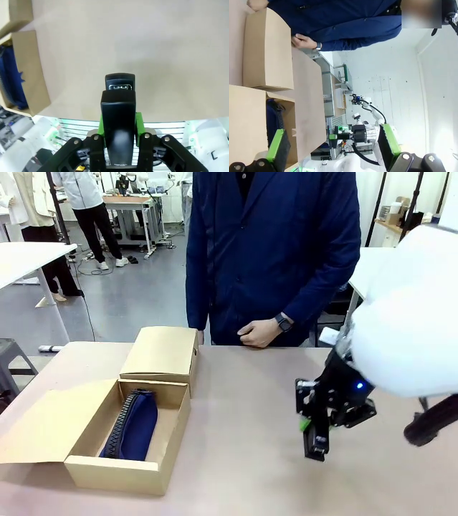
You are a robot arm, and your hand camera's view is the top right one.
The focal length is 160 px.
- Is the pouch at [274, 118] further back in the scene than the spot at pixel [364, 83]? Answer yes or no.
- no
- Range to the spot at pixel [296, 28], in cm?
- about 74 centimetres
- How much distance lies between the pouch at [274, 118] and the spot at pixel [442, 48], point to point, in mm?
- about 3119 millimetres
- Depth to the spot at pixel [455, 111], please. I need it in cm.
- about 233 centimetres
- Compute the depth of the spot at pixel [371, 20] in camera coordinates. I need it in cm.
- about 69 centimetres
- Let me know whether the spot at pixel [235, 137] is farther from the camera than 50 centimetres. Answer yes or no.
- no
